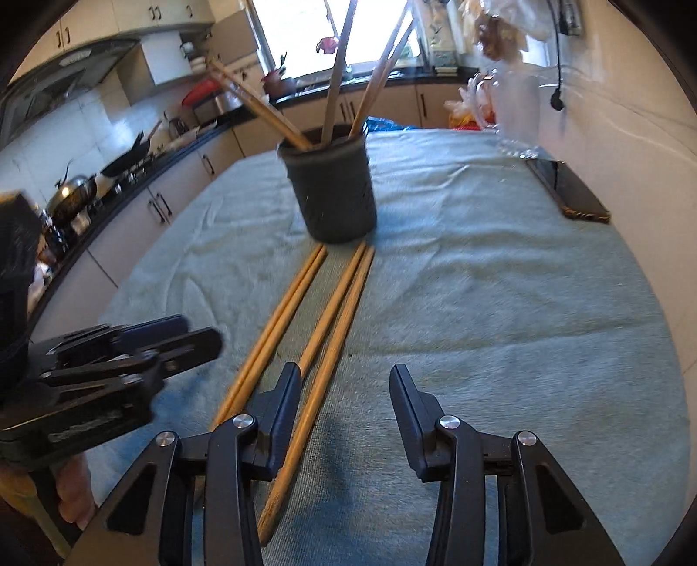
Estimate depth: the spot at 213,315.
Answer: About 23.2 centimeters.
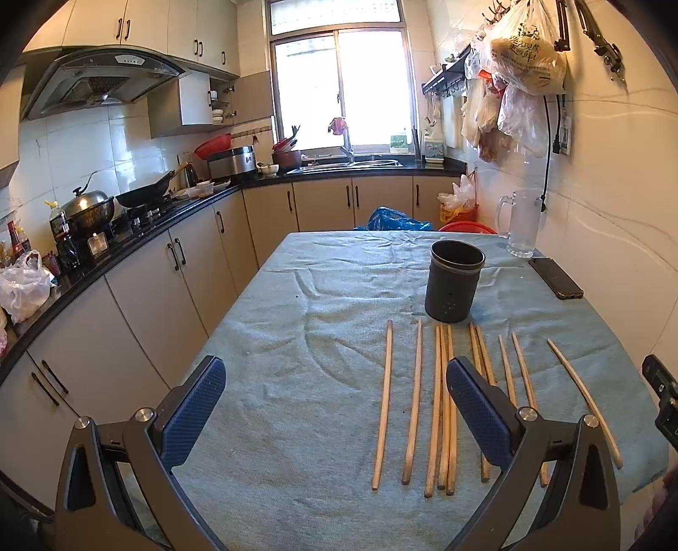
Estimate depth: the spot at 312,424.
Answer: About 24.3 centimeters.
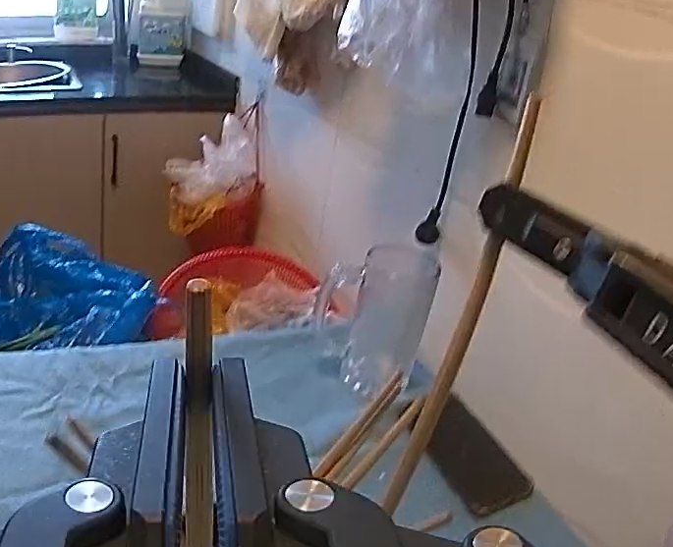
Estimate depth: the spot at 41,533.
Answer: About 6.3 centimeters.
